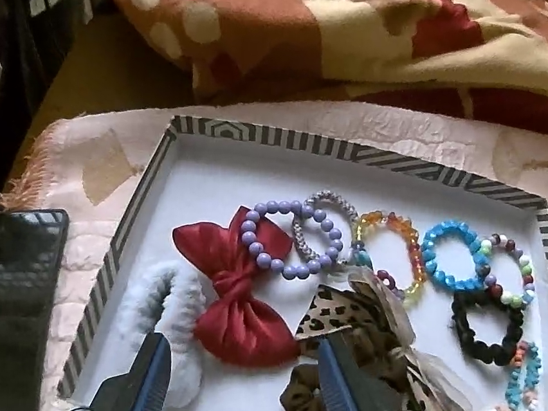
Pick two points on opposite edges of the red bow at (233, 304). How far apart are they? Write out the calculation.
Actual size ≈ 9.6 cm
Opposite edges: (203, 222), (256, 367)
Size in pixels = √((256 - 203)² + (367 - 222)²) = 154 px
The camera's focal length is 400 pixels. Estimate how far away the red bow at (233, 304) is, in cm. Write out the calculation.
Distance = focal length · actual size / size in pixels = 400 · 9.6 / 154 = 24.9 cm
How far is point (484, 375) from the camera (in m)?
0.227
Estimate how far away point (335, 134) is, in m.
0.313
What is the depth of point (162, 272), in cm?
21.3
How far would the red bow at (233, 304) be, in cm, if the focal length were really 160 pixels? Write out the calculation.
Distance = focal length · actual size / size in pixels = 160 · 9.6 / 154 = 10.0 cm
